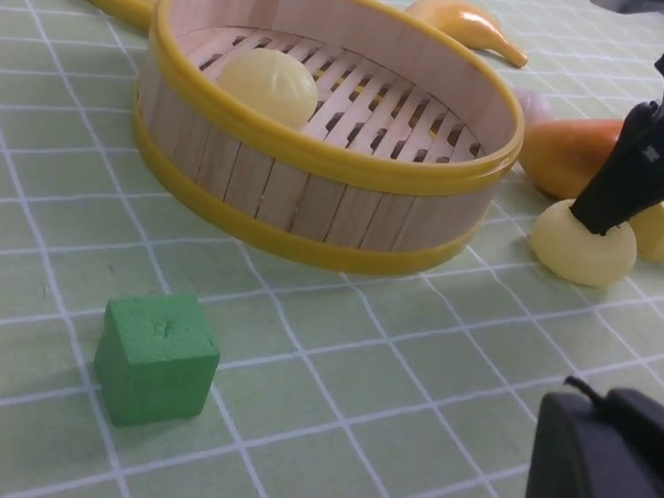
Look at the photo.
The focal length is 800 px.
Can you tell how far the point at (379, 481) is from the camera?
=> ~30.7 centimetres.
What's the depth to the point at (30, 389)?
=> ~28.5 centimetres.
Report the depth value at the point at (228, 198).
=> ~38.8 centimetres.
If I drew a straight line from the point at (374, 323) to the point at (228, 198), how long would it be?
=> ~9.3 centimetres.
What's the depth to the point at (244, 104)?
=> ~36.8 centimetres.
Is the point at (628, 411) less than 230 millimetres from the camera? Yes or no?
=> Yes.
